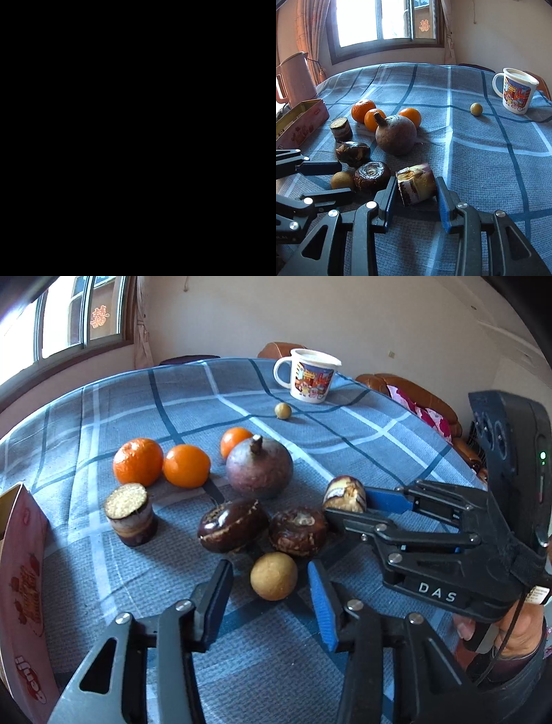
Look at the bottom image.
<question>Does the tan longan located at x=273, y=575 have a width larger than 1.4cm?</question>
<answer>Yep</answer>
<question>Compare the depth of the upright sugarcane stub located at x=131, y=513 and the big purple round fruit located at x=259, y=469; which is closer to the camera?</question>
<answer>The upright sugarcane stub</answer>
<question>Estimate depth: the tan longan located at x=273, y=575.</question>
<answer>10.5cm</answer>
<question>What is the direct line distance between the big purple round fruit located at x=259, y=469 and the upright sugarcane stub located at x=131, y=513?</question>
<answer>8.9cm</answer>
